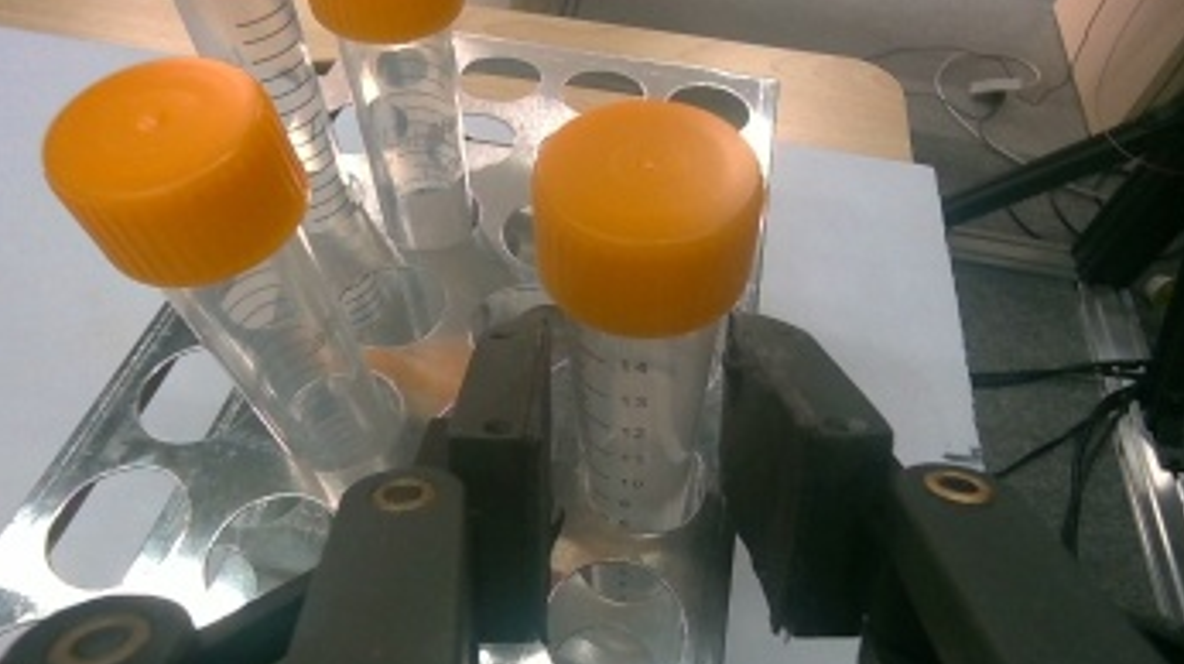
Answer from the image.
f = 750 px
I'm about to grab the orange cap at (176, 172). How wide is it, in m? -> 0.02m.
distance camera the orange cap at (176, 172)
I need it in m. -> 0.06m.
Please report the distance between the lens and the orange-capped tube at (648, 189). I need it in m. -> 0.06m.
